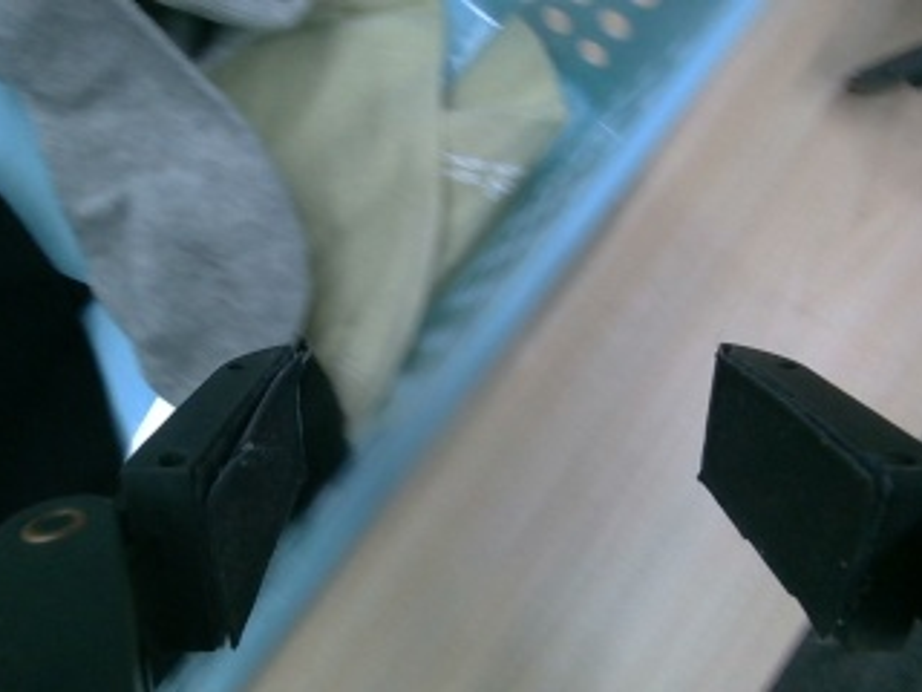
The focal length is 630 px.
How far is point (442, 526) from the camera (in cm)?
20.7
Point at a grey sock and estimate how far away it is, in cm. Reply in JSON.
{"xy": [171, 188], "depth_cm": 17.3}
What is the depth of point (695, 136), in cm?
22.4
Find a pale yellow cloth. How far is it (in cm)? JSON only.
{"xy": [404, 157], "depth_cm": 17.9}
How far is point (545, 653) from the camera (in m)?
0.212
